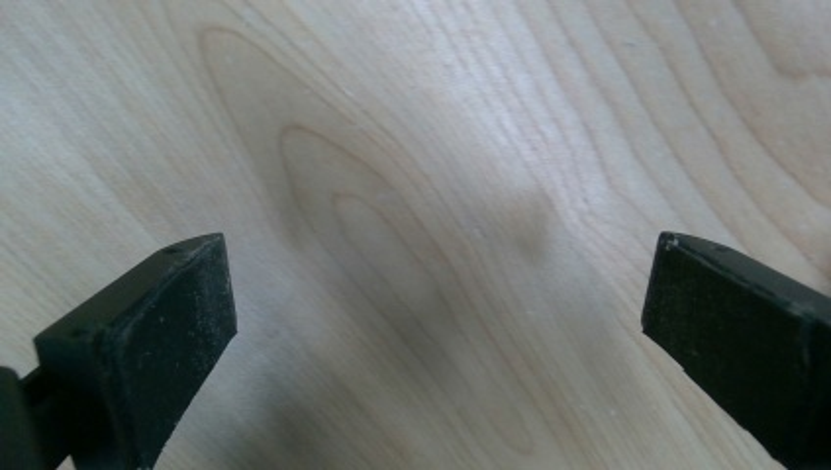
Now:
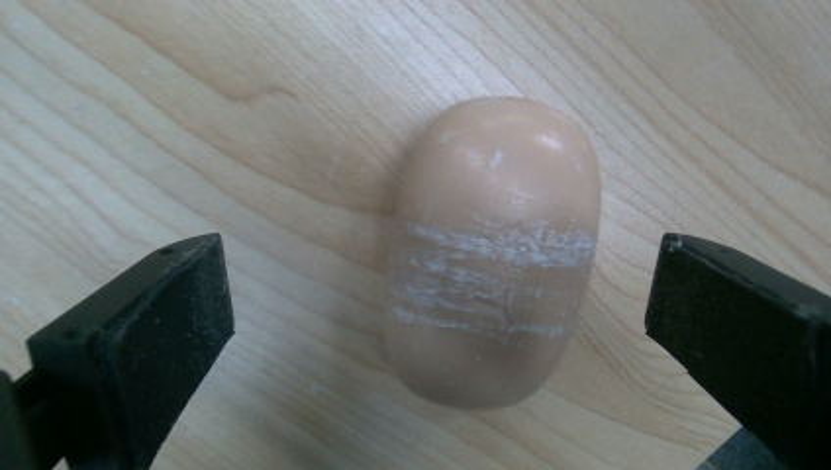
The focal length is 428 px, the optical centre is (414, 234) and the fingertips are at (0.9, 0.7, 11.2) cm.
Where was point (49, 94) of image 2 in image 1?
[610, 23]
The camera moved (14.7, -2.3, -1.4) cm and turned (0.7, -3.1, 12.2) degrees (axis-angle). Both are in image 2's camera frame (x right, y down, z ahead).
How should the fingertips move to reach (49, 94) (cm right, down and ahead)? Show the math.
In image 1: (610, 23)
Lens distortion: small
With the camera's turn undone = (610, 23) rotated by (-0.7, 3.1, -12.2) degrees = (587, -15)
Disparity in x = 587 - 49 = 538 px
Pixels from centre = 587 - 414 = 173 px
Depth = (focal length · move right - pixels from centre · move ahead) / disparity = (428 · 14.7 - 173 · (-1.4)) / 538 = (6291.6 - (-242.2)) / 538 = 6533.8 / 538 = 12.1 cm
Right of the camera = (x - centre x) · depth / focal length = (49 - 414) · 12.1 / 428 = -10.3 cm
Down from the camera = (y - centre y) · depth / focal length = (94 - 234) · 12.1 / 428 = -4.0 cm
From the fingertips = (right, down, depth) - fingertips = (-10.3, -4.0, 12.1) - (0.9, 0.7, 11.2) = (-11.2, -4.7, 0.9) cm
Between the fingers? no
